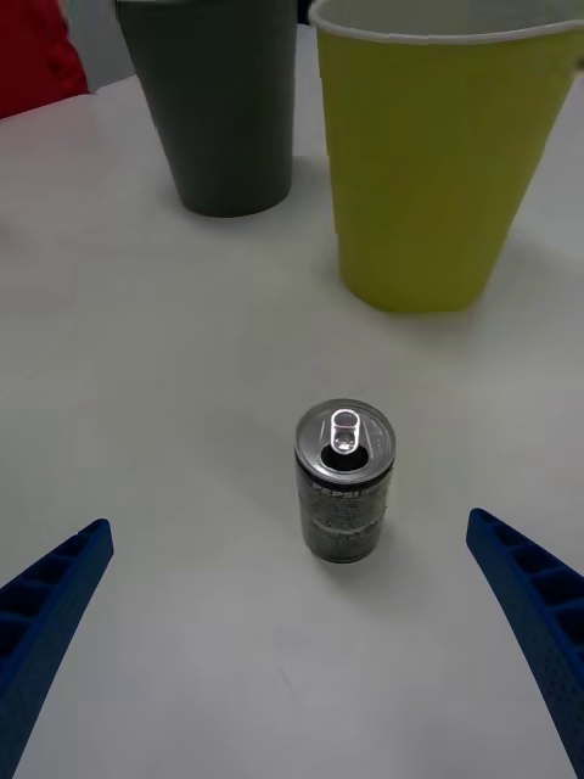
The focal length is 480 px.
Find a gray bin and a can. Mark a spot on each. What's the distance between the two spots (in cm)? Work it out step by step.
Gray bin: pixel (225, 108), depth ≈ 50.9 cm
Can: pixel (344, 488), depth ≈ 23.0 cm
Difference across the image ≈ 36.4 cm
Depth difference = 50.9 - 23.0 = 27.9 cm
Straight-line distance = √(difference across the image² + depth difference²) = √(36.4² + 27.9²) = 45.9 cm
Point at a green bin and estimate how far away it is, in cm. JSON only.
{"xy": [439, 183], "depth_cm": 35.2}
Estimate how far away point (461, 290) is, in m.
0.44
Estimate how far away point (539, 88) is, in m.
0.30
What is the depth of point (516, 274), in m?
0.49
